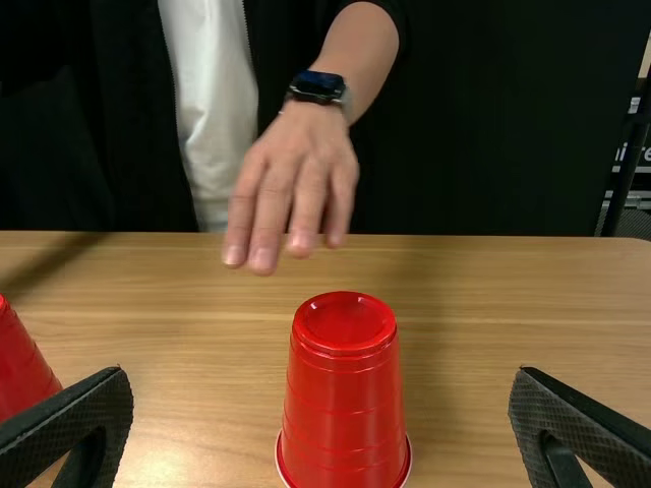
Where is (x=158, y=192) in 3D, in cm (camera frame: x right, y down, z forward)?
(-27.2, -9.0, 66.5)

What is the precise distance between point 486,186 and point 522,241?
0.379 meters

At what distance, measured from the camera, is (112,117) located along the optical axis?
606 mm

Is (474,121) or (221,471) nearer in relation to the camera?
(221,471)

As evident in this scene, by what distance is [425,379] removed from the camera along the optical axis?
0.345 meters

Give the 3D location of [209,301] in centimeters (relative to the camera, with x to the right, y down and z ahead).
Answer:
(-13.0, 6.6, 46.8)

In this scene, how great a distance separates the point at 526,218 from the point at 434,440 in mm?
868

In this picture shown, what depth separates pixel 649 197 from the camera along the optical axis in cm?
182.2

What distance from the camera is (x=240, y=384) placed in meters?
0.345

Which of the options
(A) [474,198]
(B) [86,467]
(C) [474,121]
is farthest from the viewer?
(A) [474,198]

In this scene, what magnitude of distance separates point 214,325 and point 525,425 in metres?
0.373

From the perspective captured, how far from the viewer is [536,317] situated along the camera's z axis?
42.5 centimetres

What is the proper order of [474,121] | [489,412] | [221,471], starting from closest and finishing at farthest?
[221,471] → [489,412] → [474,121]

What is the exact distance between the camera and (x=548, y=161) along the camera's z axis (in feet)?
3.072

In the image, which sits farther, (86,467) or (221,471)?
(221,471)

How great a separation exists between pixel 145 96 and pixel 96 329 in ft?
1.178

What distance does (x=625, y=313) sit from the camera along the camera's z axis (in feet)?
1.404

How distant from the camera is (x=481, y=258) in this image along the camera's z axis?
21.83 inches

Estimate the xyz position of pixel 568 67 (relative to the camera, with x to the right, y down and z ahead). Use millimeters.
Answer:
(542, -388, 849)

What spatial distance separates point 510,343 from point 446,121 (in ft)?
1.981

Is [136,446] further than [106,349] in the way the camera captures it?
No

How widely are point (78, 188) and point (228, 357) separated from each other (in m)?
0.536

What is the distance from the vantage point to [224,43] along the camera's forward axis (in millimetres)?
553
